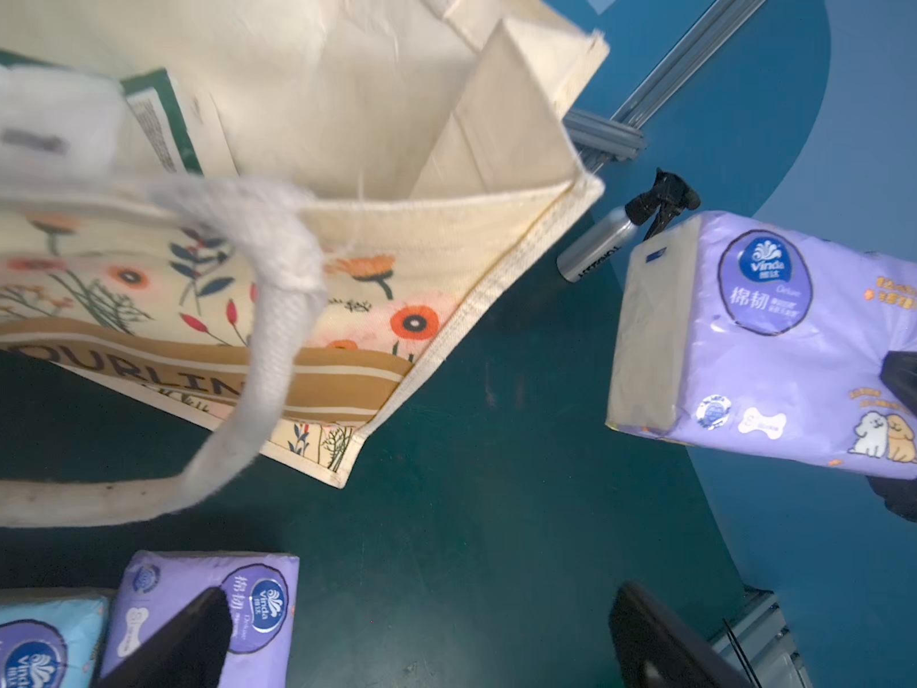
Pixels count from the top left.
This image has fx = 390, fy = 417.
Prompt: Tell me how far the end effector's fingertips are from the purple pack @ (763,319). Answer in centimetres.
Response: That's about 19.0cm.

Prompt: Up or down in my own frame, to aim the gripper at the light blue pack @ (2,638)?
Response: You'd move down.

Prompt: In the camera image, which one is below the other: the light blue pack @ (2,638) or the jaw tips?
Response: The light blue pack @ (2,638) appears below the jaw tips in the camera image.

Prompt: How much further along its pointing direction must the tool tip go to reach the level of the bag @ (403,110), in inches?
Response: Looks like 7.6in.

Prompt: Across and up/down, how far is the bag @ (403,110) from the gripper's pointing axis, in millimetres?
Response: Move 12mm left and 107mm up.

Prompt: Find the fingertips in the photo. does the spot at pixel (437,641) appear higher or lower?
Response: In the photo, the spot at pixel (437,641) appears lower than the fingertips.

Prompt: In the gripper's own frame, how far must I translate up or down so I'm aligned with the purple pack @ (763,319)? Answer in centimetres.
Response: It's 2.3cm up in the gripper's frame.

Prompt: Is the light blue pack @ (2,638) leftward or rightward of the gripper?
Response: Left for the light blue pack @ (2,638).

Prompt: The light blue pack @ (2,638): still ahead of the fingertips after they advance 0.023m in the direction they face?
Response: Yes

